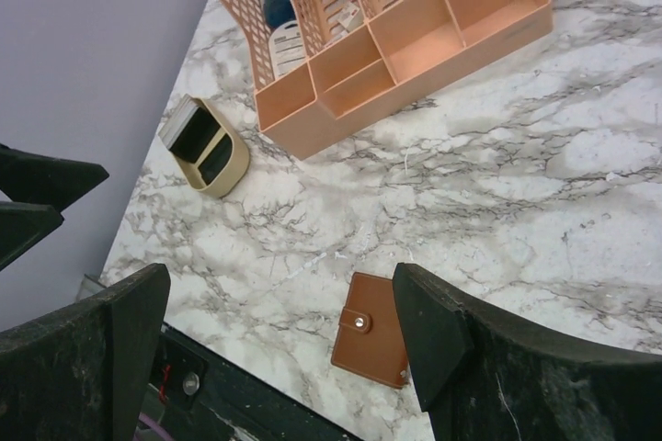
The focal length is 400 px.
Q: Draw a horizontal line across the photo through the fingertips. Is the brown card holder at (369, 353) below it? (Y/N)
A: Y.
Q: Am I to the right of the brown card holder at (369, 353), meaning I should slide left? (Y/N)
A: N
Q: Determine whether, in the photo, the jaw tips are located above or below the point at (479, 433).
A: In the photo, the jaw tips are above the point at (479, 433).
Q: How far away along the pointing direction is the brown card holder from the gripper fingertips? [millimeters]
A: That'd be 77 mm.
